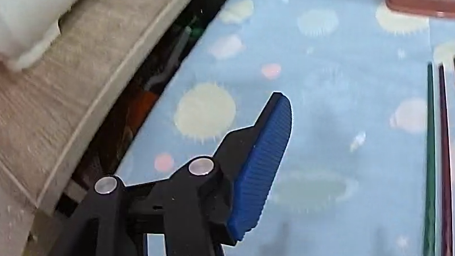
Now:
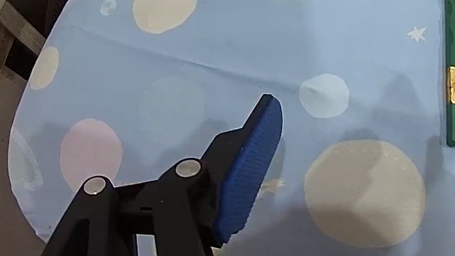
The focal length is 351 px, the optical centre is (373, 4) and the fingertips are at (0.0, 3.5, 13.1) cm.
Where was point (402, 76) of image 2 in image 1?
out of view
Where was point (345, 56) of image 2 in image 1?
out of view
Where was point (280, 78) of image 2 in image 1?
out of view
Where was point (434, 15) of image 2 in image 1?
[417, 228]
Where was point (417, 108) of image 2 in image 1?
out of view
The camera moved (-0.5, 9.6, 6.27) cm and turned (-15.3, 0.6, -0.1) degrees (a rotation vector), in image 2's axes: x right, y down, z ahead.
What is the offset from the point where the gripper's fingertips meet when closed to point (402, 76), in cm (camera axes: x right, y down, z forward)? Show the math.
In image 1: out of view, so can't triangulate
Estimated depth ~ 17.4 cm
Right of the camera = (x - centre x) * depth / focal length = (402 - 373) * 17.4 / 351 = 1.4 cm
Down from the camera = (y - centre y) * depth / focal length = (76 - 4) * 17.4 / 351 = 3.6 cm
Offset = (right, down, depth) - fingertips = (1.4, 3.6, 17.4) - (0.0, 3.5, 13.1) = (1.4, 0.1, 4.3) cm
Between the fingers? no
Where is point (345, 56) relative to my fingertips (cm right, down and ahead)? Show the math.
In image 1: out of view, so can't triangulate
Estimated depth ~ 17.9 cm
Right of the camera = (x - centre x) * depth / focal length = (345 - 373) * 17.9 / 351 = -1.4 cm
Down from the camera = (y - centre y) * depth / focal length = (56 - 4) * 17.9 / 351 = 2.7 cm
Offset = (right, down, depth) - fingertips = (-1.4, 2.7, 17.9) - (0.0, 3.5, 13.1) = (-1.4, -0.8, 4.8) cm
Between the fingers? no
